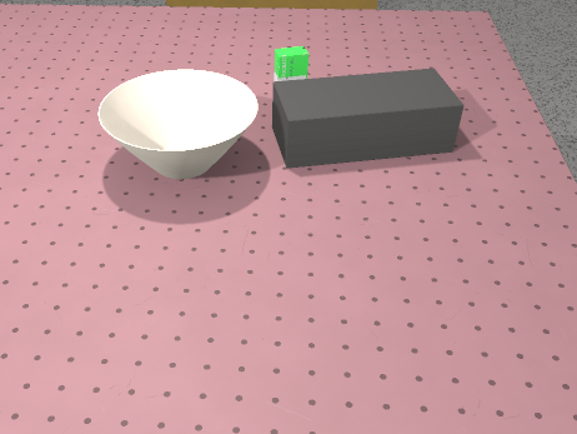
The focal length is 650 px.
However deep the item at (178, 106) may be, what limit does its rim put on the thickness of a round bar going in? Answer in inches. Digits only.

5.6

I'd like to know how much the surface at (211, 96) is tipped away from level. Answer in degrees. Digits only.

54

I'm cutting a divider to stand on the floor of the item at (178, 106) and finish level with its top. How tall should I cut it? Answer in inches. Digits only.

2.3

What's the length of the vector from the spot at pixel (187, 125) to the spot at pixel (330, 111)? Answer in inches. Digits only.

5.7

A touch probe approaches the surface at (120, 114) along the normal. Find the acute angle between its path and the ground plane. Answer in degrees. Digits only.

35

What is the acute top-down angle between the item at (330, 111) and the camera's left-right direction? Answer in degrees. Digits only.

12

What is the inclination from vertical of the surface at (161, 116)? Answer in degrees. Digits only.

37

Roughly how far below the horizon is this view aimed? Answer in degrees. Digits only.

39

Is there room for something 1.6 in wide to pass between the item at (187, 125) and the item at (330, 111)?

No

